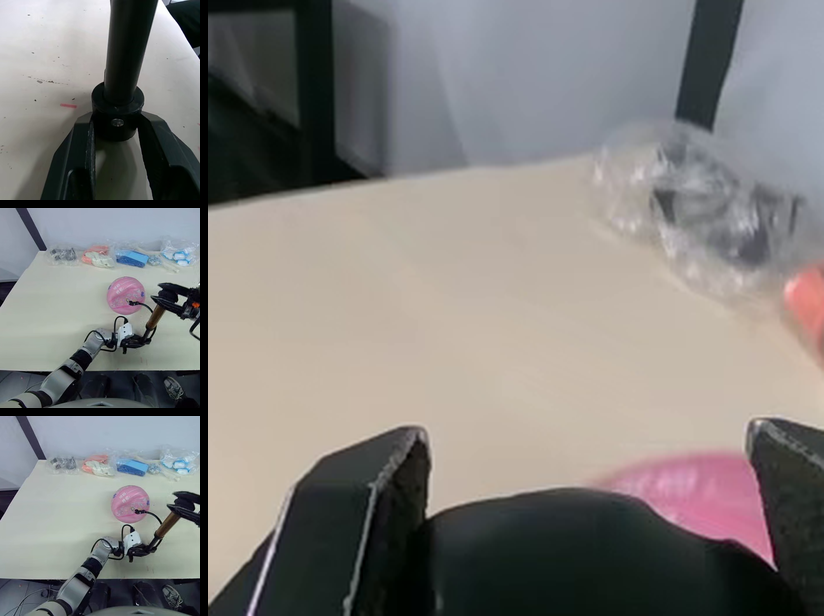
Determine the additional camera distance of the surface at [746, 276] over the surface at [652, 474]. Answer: About 44.6 cm
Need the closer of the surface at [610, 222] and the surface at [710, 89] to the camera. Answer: The surface at [610, 222]
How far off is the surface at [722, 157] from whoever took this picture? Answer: About 84.7 cm
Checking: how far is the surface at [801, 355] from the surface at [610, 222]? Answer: About 24.7 cm
